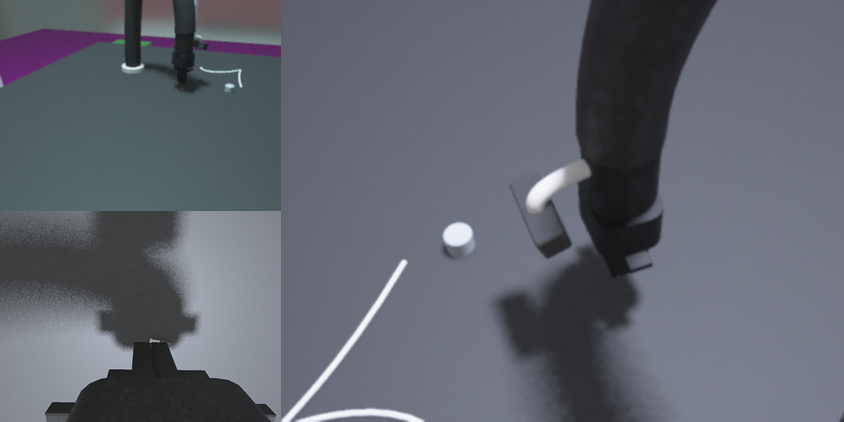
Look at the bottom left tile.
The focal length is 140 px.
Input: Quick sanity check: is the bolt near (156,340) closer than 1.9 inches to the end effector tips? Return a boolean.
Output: true
